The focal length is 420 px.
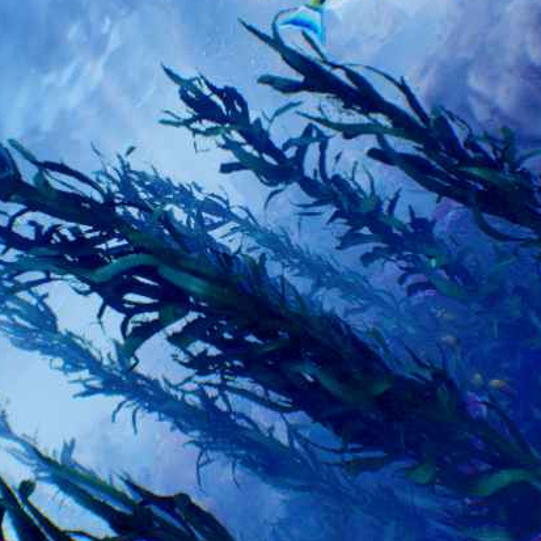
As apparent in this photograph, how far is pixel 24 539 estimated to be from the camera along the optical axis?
209 cm

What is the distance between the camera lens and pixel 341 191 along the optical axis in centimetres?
544

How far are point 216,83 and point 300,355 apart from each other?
2601 cm

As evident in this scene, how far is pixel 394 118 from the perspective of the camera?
3396mm

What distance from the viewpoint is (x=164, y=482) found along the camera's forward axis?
14.7m

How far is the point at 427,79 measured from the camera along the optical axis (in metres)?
8.08

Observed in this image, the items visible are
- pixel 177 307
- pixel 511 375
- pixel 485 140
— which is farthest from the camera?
pixel 511 375

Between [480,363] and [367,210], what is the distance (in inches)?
124

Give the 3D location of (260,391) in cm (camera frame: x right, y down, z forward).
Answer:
(-46, 389, 1423)

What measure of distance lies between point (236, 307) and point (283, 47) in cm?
202

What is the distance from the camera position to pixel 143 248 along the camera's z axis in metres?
3.26

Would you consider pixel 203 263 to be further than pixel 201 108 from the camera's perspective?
No

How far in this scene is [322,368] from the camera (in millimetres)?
3488

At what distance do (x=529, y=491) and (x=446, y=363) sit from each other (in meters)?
3.14

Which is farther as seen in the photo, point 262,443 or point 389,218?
point 262,443

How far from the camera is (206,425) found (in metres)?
6.65

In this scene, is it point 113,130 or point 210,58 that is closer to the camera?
point 210,58

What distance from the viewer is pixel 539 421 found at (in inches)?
212

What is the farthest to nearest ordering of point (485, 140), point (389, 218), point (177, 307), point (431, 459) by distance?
point (389, 218), point (431, 459), point (485, 140), point (177, 307)

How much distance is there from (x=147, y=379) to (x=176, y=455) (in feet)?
34.6

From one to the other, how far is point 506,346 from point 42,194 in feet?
20.8

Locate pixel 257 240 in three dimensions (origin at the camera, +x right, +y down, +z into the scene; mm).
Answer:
(-280, -563, 7503)

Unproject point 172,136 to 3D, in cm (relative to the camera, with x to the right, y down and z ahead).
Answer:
(-1345, -1814, 5400)
